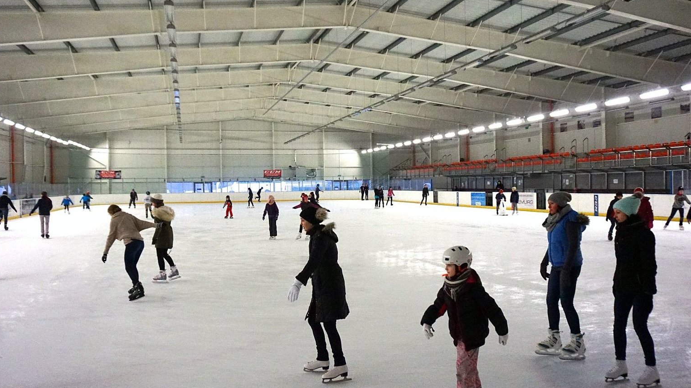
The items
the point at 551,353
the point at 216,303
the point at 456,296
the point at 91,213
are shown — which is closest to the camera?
the point at 456,296

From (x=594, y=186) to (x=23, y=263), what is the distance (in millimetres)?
27298

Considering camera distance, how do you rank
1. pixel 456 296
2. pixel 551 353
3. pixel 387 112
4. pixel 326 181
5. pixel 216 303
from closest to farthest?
1. pixel 456 296
2. pixel 551 353
3. pixel 216 303
4. pixel 387 112
5. pixel 326 181

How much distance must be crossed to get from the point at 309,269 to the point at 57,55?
68.9ft

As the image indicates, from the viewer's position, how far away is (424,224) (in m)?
18.7

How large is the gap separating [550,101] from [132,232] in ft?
97.8

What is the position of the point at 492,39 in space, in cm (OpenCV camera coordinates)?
(573, -603, 1942)

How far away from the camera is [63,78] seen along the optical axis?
78.7ft

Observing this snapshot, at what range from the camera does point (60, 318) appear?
5863 mm

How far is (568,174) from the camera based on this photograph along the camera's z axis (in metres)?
29.9

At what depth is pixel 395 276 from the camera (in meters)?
8.30

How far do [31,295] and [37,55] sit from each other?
1665 cm

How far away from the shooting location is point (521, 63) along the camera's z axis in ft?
80.7

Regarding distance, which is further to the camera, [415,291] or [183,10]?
[183,10]

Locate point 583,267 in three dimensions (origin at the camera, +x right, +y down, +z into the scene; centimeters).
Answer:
(427, 132, 898)

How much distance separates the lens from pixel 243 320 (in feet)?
18.6

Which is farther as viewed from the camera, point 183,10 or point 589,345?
point 183,10

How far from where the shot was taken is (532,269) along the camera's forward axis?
892 cm

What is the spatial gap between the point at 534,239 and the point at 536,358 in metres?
10.0

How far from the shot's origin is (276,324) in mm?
5489

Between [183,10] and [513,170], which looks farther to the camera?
[513,170]

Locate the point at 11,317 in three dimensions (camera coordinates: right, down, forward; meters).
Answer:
(-4.04, 1.49, 5.95)

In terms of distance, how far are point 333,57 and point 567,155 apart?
1515 centimetres
